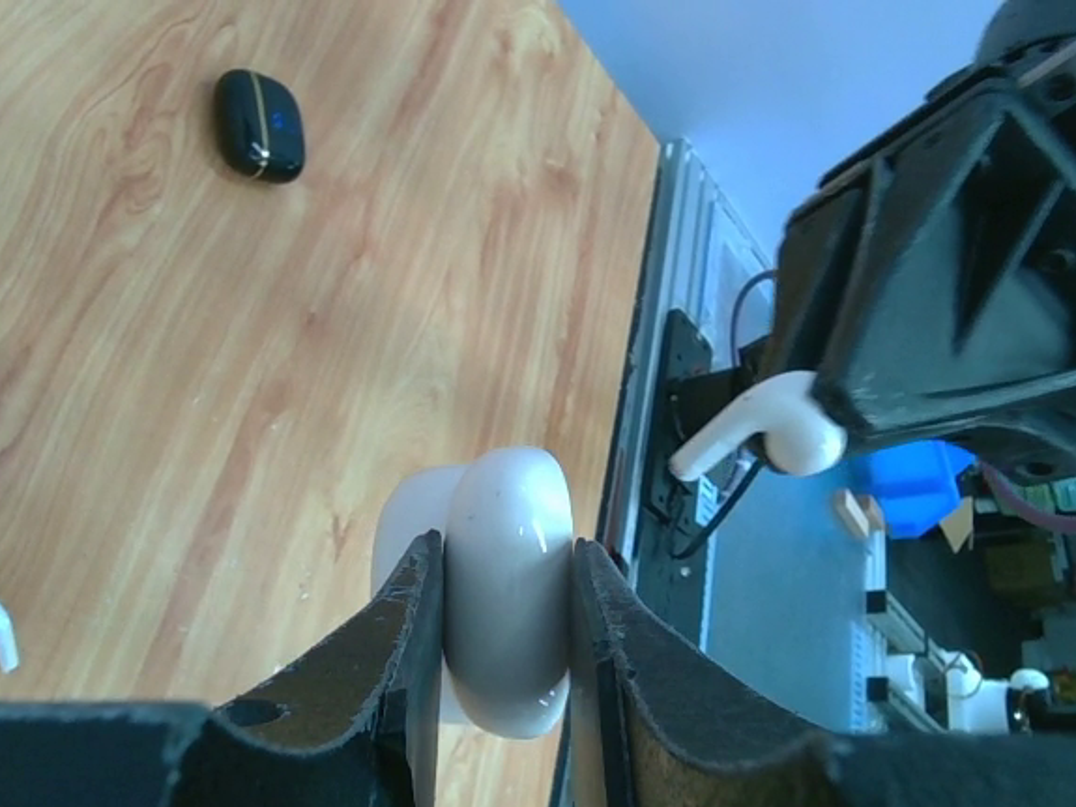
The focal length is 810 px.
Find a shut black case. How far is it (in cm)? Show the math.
Pixel: (261, 124)
Opposite edges: (259, 73), (259, 178)
Apparent size = 178 - 73 = 105 px
True size ≈ 5.1 cm
Distance from the camera = focal length * true size / apparent size = 810 * 5.1 / 105 = 39.3 cm
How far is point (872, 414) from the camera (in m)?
0.139
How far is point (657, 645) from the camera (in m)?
0.099
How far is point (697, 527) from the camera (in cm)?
69.1
